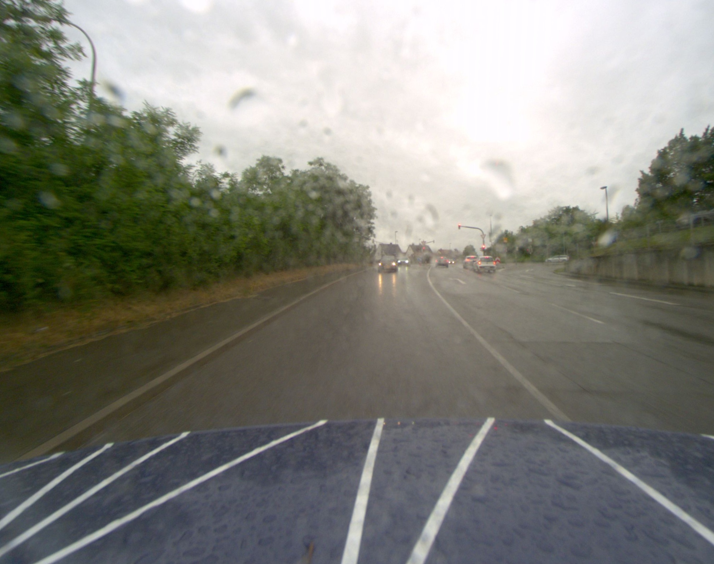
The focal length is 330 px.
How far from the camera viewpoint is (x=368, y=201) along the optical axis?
43.4 metres

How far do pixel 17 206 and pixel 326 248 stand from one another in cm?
2381

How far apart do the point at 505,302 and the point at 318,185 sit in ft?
72.6

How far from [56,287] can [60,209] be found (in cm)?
137

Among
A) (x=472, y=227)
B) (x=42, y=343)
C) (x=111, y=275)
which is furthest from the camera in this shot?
(x=472, y=227)

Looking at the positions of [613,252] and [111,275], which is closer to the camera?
[111,275]

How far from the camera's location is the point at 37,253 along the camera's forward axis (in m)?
6.03

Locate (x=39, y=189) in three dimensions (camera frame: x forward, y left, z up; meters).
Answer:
(5.90, 5.40, 1.61)

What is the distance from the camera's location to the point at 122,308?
776 centimetres

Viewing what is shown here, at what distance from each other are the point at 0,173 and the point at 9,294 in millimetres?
1927

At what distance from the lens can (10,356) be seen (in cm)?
505

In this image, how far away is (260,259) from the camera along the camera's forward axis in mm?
15567

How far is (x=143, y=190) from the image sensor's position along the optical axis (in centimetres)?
896

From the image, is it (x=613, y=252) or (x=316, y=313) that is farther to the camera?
(x=613, y=252)

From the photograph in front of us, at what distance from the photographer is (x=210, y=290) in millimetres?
10970

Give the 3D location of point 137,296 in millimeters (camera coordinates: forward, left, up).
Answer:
(8316, 5220, -314)

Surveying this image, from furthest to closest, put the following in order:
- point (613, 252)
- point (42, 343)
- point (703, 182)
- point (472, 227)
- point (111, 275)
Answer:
point (472, 227), point (703, 182), point (613, 252), point (111, 275), point (42, 343)

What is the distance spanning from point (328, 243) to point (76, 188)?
2174cm

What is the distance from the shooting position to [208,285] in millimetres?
11065

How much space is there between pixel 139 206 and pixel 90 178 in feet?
9.03

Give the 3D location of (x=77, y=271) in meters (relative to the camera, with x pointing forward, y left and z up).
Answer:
(6.56, 5.23, 0.22)

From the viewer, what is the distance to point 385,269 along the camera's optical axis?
30815mm

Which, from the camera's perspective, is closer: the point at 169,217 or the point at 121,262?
the point at 121,262
